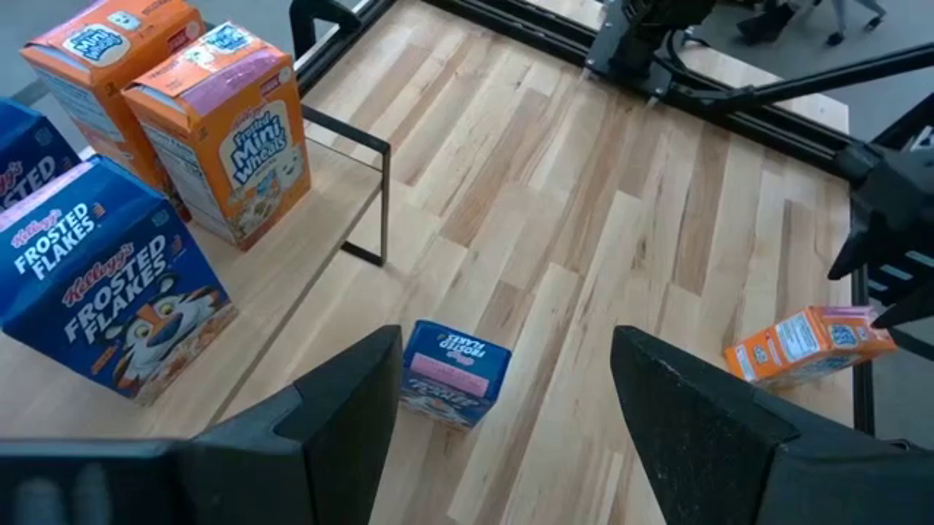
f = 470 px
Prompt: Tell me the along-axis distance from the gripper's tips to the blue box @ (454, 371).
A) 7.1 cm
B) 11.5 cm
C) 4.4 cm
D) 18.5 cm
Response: D)

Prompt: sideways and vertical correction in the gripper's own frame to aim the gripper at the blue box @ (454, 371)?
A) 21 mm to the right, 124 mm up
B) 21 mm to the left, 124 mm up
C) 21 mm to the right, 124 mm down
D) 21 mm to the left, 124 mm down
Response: D)

